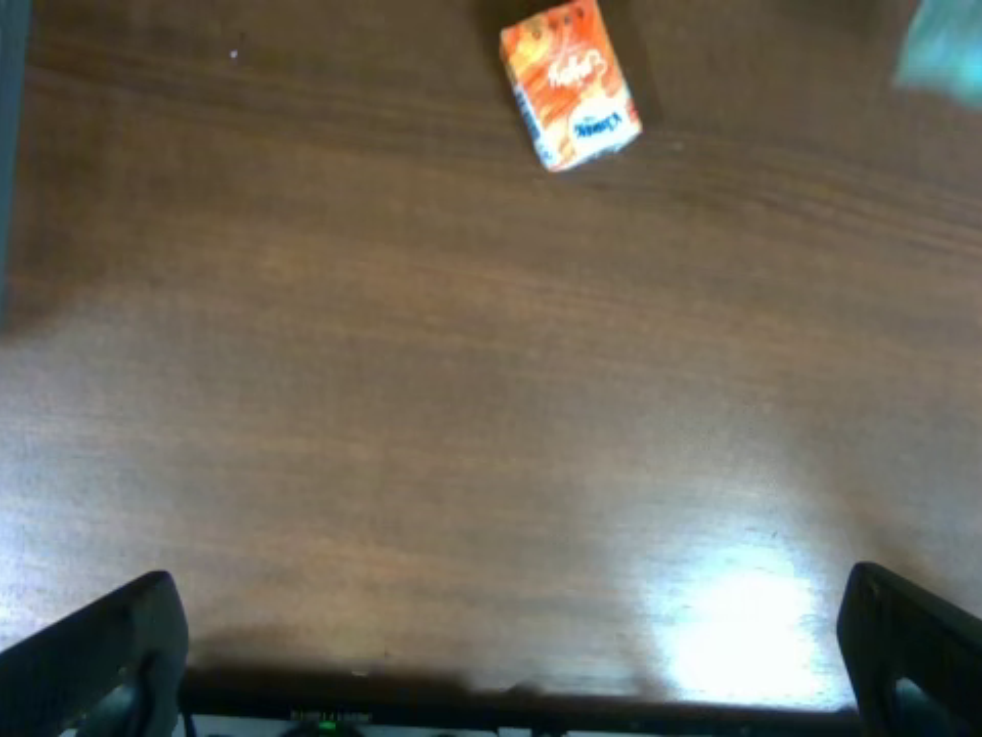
* **the orange carton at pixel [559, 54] along-axis distance ahead of gripper:** 30.5 cm
* **the orange carton L-R distance from jaws:** right 2.2 cm
